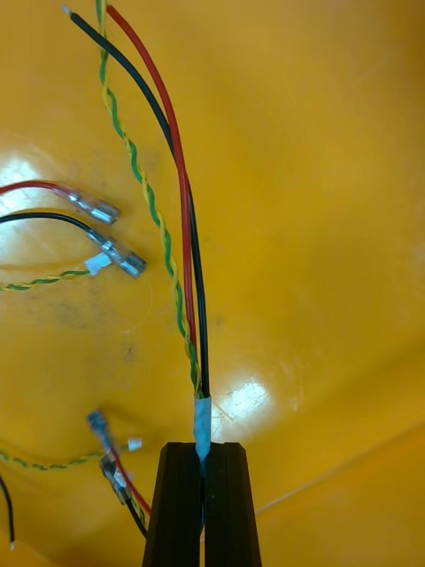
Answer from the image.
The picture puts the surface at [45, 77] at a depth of 10.4 centimetres.
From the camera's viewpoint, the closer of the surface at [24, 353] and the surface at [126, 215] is the surface at [126, 215].
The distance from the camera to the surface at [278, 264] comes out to 12.5 centimetres.
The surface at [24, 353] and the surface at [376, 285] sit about 14.1 centimetres from each other.
